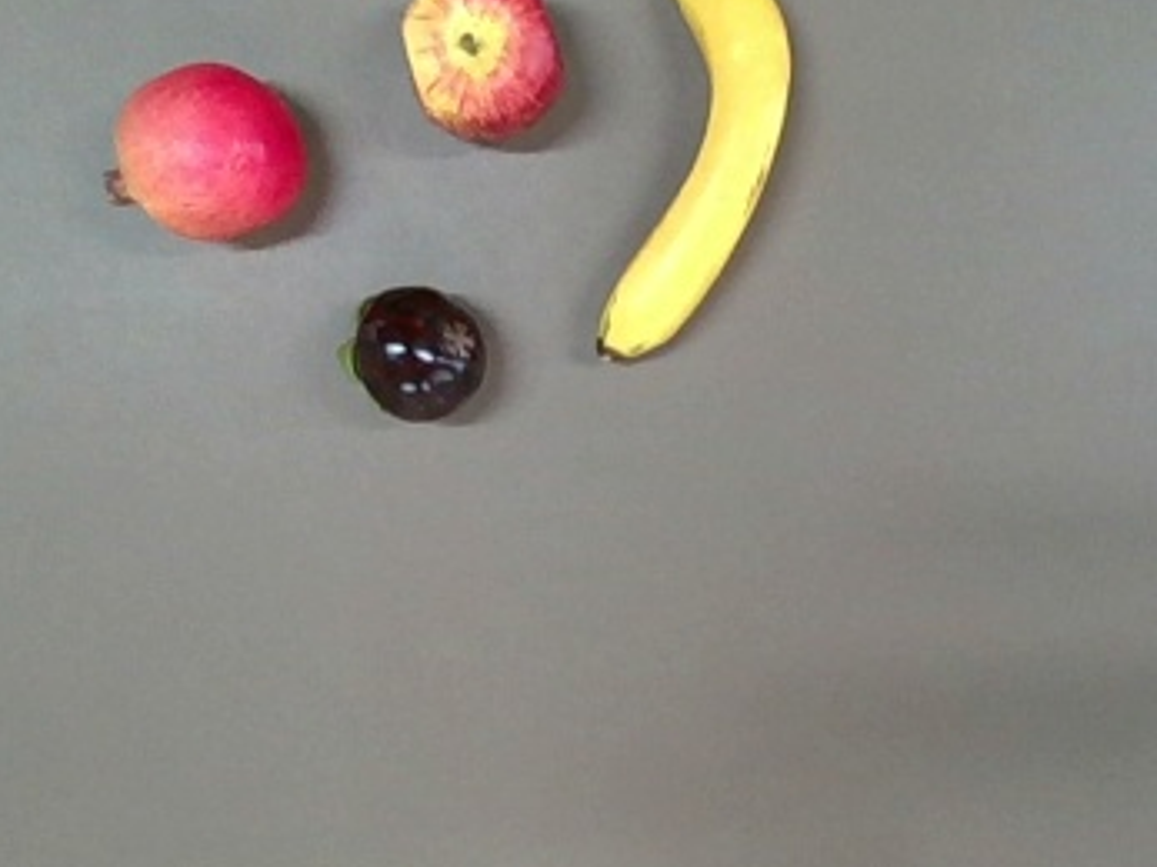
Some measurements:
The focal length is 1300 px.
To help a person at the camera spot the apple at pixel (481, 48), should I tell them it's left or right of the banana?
left
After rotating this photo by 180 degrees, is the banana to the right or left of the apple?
left
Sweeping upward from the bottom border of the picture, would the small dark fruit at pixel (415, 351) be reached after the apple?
no
